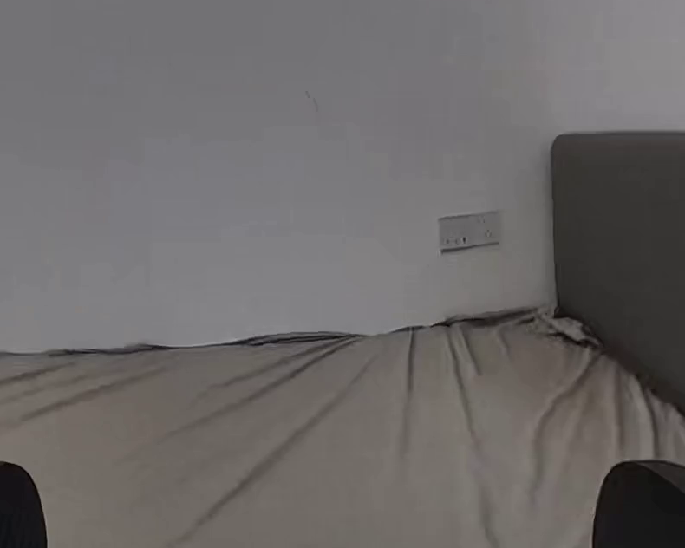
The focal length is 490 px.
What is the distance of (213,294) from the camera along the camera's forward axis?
1.351m

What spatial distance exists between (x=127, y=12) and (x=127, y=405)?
3.376ft

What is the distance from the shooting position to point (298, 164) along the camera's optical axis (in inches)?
49.98

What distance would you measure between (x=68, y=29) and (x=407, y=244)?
1.142 meters

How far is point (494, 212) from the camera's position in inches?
52.13

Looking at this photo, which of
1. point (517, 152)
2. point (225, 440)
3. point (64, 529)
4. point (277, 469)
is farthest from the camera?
point (517, 152)

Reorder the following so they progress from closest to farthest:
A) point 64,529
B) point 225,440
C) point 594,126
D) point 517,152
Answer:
point 64,529, point 225,440, point 594,126, point 517,152

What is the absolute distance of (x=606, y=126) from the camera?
1.051 m

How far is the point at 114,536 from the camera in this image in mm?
641

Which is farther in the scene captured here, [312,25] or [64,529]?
[312,25]

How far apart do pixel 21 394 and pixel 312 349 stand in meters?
0.796

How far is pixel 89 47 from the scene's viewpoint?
1154 millimetres

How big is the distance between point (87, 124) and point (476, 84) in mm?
1080

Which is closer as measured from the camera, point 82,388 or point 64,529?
point 64,529

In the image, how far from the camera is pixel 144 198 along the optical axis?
1.273 metres

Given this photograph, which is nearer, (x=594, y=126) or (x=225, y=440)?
(x=225, y=440)

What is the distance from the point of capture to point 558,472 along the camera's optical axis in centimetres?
70.6

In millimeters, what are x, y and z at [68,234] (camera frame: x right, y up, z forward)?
(-797, 105, 1288)

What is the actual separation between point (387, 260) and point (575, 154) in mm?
570

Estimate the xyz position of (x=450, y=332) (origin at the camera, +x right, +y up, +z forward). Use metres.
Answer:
(0.294, -0.161, 1.324)

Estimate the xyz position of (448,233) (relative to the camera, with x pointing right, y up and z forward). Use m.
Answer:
(0.293, 0.109, 1.334)

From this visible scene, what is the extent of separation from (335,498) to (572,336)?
2.434 ft

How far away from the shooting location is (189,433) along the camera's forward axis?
36.96 inches
